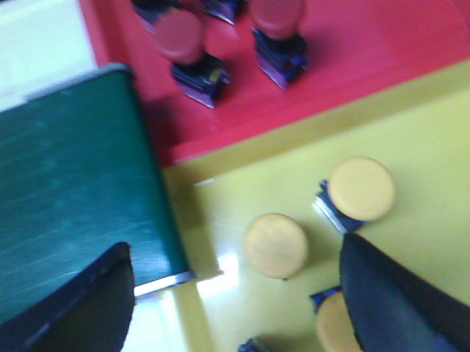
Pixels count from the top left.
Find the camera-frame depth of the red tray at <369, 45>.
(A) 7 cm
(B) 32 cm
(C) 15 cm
B
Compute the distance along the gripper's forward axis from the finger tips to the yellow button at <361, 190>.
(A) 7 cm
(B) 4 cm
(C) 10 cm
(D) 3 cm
C
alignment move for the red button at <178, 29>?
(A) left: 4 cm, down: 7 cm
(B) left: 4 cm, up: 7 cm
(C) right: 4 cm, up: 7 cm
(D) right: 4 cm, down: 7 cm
B
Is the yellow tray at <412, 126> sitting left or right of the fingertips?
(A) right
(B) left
A
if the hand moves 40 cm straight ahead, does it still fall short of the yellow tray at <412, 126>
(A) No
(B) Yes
A
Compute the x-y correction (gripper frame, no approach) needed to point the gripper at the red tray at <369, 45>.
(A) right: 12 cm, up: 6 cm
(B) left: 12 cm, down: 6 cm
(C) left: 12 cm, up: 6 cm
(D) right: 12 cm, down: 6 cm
A
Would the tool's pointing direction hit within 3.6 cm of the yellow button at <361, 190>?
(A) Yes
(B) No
B
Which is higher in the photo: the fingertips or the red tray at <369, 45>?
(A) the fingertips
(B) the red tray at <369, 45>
B
